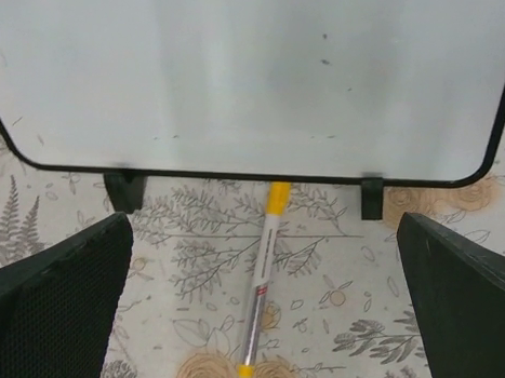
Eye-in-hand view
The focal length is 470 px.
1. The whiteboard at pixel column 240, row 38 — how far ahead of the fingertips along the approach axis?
11.3 cm
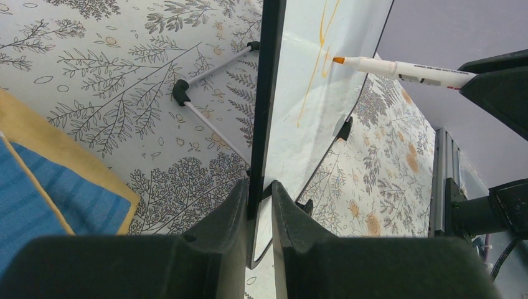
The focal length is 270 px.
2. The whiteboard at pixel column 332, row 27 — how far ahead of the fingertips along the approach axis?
4.7 cm
